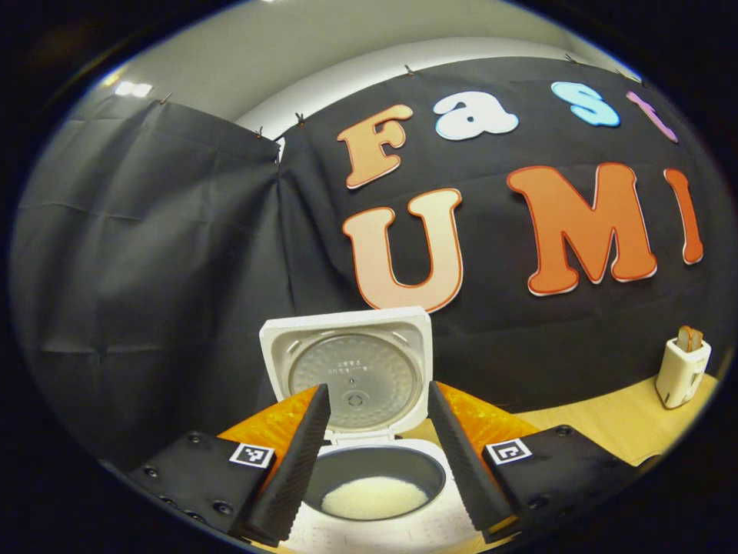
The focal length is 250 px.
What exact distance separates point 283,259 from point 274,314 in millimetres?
239

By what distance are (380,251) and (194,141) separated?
0.91 metres

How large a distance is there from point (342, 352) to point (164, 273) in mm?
547

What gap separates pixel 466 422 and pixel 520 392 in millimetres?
569

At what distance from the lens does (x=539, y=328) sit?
44.9 cm

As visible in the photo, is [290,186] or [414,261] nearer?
[414,261]

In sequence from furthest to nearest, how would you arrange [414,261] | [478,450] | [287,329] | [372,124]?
[372,124] > [414,261] > [287,329] > [478,450]

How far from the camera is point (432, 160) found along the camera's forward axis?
567 millimetres

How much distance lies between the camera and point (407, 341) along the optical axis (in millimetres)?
309

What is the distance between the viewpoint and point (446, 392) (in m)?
0.12

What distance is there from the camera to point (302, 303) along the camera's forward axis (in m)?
0.80

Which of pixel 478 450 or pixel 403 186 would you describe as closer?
pixel 478 450

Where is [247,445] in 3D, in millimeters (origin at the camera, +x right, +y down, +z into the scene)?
(-48, 74, 65)

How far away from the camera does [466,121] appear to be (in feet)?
1.69

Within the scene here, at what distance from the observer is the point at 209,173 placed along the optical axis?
703 mm

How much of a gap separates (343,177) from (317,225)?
0.21 metres

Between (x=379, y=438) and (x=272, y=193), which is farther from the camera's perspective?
(x=272, y=193)

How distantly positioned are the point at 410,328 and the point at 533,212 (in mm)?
393

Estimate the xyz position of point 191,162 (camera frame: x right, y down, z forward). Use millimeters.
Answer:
(-655, -482, 637)

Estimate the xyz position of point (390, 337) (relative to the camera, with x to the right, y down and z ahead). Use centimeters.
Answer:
(2.8, 8.8, 30.7)

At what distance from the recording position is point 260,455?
0.06 metres

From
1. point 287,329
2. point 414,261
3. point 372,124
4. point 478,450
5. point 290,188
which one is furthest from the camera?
point 290,188

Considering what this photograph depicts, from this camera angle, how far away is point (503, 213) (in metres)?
0.46
